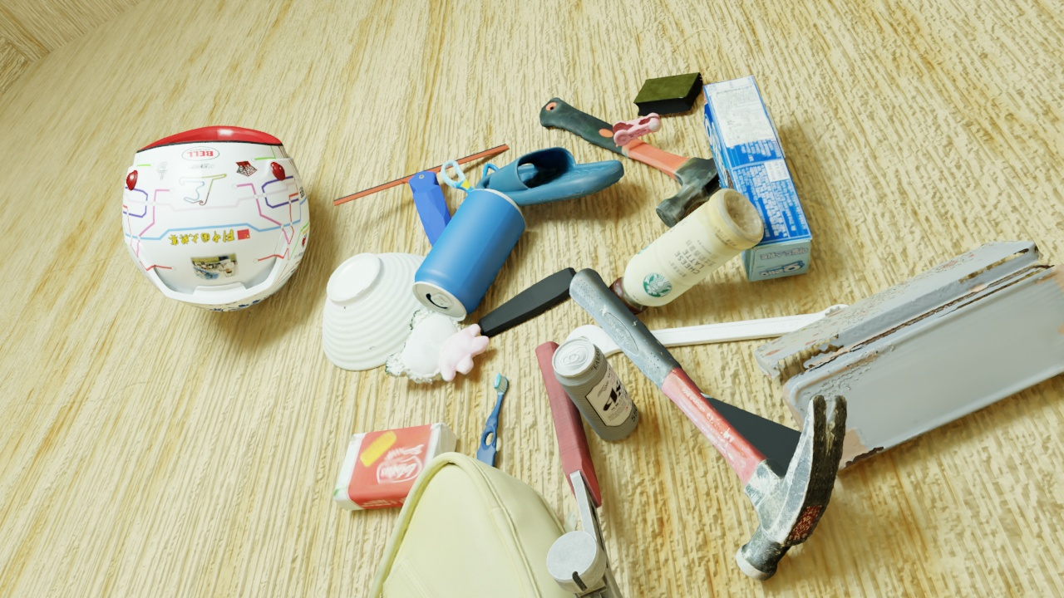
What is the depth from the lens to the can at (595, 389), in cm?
65.5
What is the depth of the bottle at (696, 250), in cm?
70.4
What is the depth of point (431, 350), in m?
0.804
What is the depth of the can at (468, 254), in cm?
87.7
